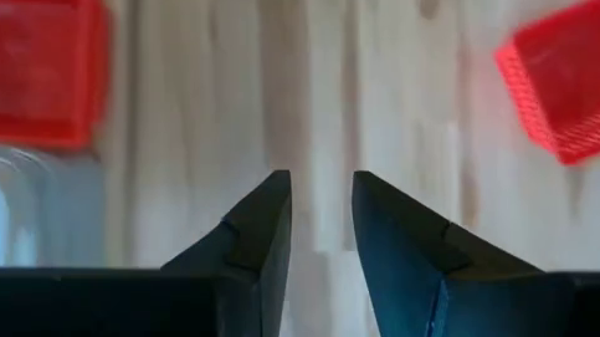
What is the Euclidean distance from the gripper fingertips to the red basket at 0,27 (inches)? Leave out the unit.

14.1

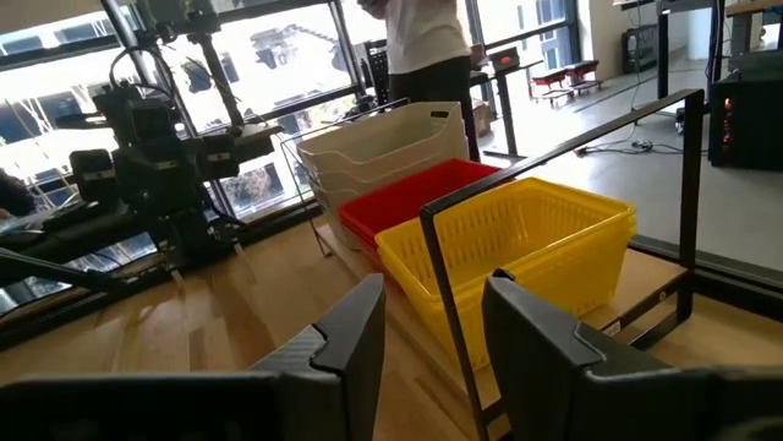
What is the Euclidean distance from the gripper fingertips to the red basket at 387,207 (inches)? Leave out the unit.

13.3

